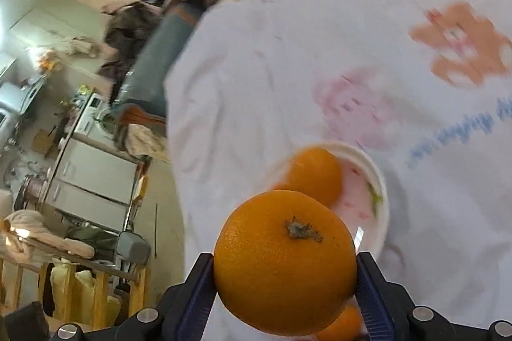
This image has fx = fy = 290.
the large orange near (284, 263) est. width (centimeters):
5.4
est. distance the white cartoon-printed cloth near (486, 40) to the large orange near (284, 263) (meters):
0.316
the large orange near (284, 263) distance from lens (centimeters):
9.7
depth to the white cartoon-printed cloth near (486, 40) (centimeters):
23.1
